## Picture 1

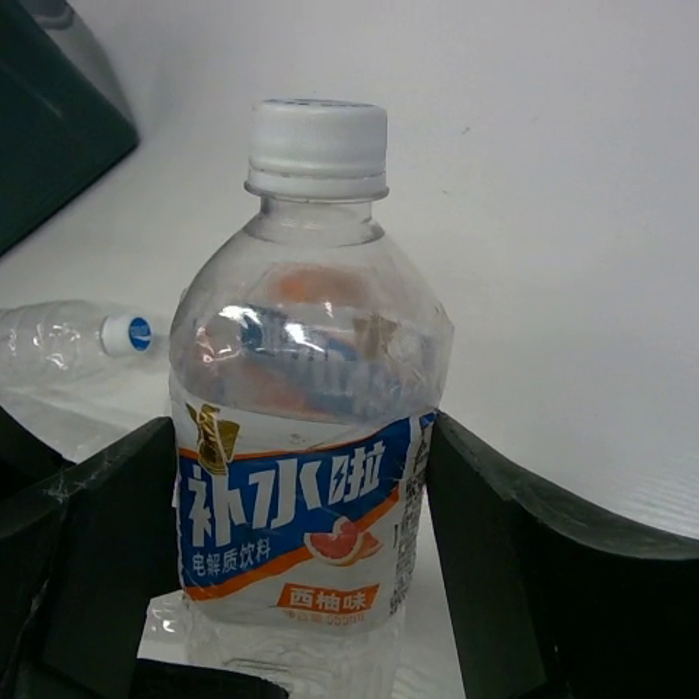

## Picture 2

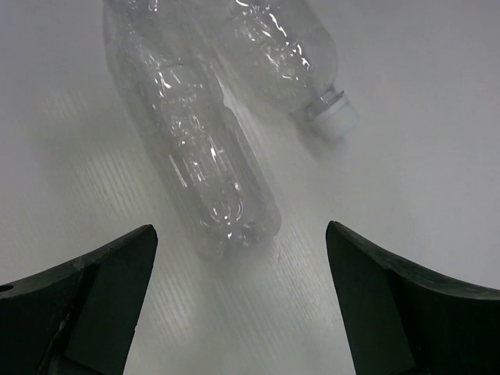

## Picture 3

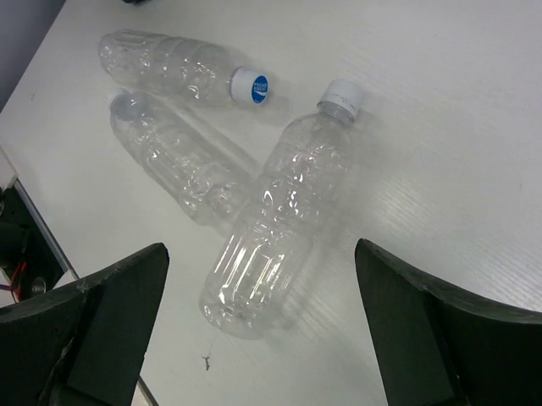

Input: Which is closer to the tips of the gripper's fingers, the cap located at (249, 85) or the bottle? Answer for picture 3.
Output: the bottle
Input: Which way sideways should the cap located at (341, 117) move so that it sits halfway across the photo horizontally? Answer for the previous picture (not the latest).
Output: left
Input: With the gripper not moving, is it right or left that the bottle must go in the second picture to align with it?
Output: left
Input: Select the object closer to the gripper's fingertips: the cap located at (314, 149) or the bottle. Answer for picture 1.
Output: the bottle
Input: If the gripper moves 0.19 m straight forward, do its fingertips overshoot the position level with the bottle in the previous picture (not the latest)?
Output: yes
